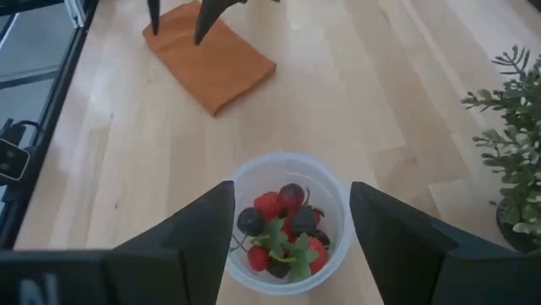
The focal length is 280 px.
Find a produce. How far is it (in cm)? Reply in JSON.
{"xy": [283, 230], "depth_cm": 23.5}
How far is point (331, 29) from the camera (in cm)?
41.8
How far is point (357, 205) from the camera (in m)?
0.10
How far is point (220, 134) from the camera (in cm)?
35.0
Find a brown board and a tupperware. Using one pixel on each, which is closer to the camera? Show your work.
Brown board: pixel (207, 63), depth ≈ 40.9 cm
Tupperware: pixel (287, 173), depth ≈ 23.6 cm
Comparison: 23.6 < 40.9
Answer: tupperware
